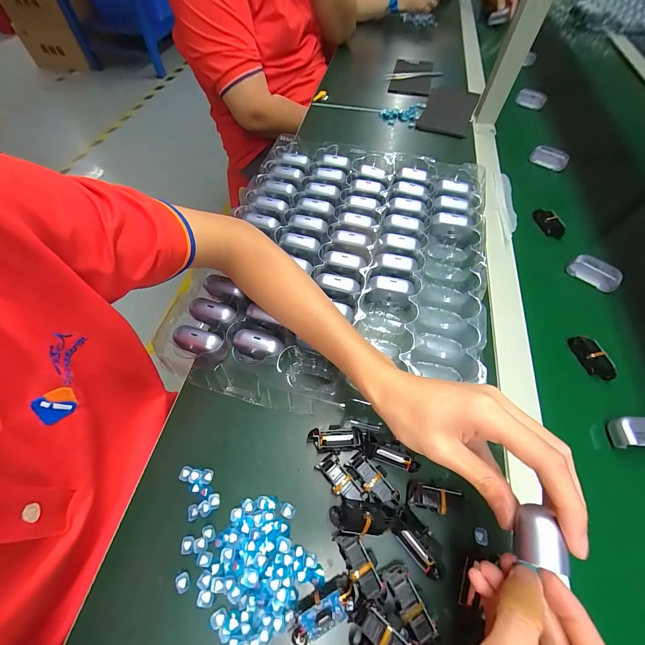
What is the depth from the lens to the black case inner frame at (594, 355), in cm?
34.9
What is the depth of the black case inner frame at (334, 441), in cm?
29.7
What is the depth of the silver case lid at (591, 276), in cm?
41.5
